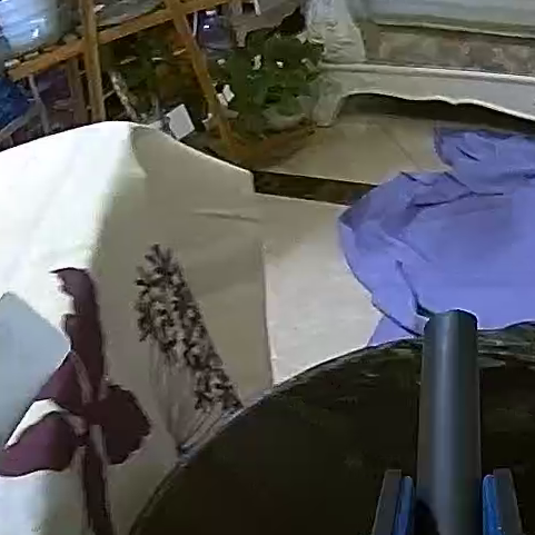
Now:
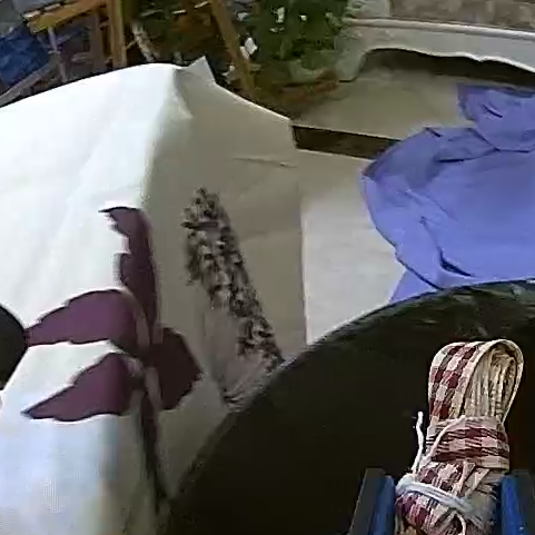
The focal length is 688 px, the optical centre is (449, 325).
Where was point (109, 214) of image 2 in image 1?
[58, 274]
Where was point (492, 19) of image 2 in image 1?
[466, 62]
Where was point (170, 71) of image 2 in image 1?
[126, 129]
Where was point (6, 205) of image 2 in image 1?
out of view
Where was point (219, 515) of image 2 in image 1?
out of view
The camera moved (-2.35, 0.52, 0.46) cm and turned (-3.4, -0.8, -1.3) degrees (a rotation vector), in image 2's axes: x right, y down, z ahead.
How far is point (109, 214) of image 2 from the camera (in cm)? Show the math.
In image 1: (58, 274)
Lens distortion: too large to triangulate
Depth ≈ 26.9 cm
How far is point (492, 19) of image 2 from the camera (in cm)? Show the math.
In image 1: (466, 62)
Lens distortion: too large to triangulate
Depth ≈ 155.3 cm
